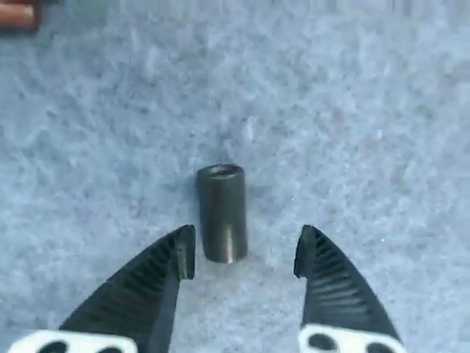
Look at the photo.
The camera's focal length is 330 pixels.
Would you mind estimating how wide the dark sleeve is? Roughly is fine.
=> 18 mm, roughly.
how long the dark sleeve is? Roughly is fine.
=> Roughly 38 mm.
Can you tell how far the dark sleeve is from the camera? Roughly is fine.
=> Its depth is about 126 mm.
